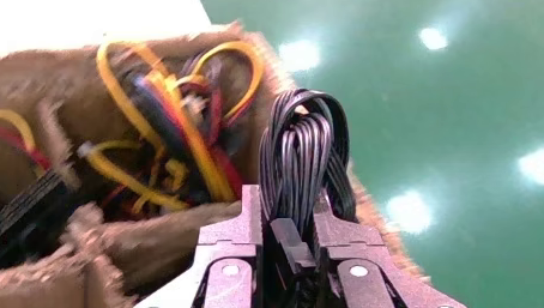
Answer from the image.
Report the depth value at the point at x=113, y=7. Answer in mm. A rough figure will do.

614

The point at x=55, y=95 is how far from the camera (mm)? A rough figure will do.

217

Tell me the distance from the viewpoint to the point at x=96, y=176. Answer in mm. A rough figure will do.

223

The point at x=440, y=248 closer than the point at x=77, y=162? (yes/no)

no

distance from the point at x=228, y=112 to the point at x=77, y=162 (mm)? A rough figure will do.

69

